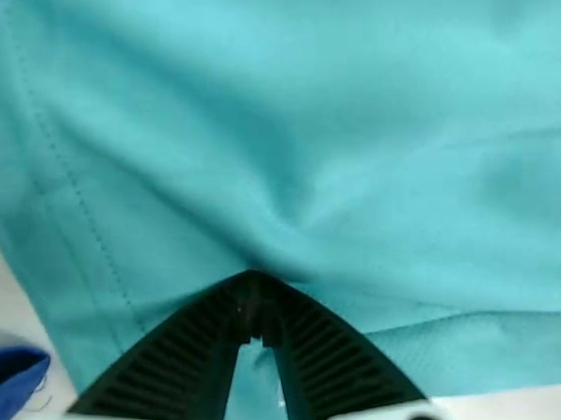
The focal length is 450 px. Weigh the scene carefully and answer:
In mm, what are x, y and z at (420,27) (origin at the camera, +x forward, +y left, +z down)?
(105, -32, -42)

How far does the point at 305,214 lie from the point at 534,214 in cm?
6.1

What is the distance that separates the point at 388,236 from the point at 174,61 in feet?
0.221

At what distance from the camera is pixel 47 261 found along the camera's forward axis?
0.117m

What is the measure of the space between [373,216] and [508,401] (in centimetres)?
7.5

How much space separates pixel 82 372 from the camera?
12.6 cm

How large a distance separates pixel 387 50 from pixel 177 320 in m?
0.079

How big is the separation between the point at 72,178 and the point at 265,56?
5.5 centimetres

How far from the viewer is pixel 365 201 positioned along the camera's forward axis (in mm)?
115

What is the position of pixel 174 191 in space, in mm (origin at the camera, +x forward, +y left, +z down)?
(112, 26, -5)

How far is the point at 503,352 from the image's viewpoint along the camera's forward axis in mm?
128

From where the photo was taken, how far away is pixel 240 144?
11.1 centimetres

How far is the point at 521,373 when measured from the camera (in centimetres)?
12.9

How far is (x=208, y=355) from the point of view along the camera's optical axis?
94 millimetres

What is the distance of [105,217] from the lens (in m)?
0.114

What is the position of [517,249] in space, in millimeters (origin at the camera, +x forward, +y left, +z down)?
(121, -64, 11)

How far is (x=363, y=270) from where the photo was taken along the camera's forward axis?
0.119 meters

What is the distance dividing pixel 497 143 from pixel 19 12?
116 millimetres

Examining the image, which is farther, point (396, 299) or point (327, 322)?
point (396, 299)
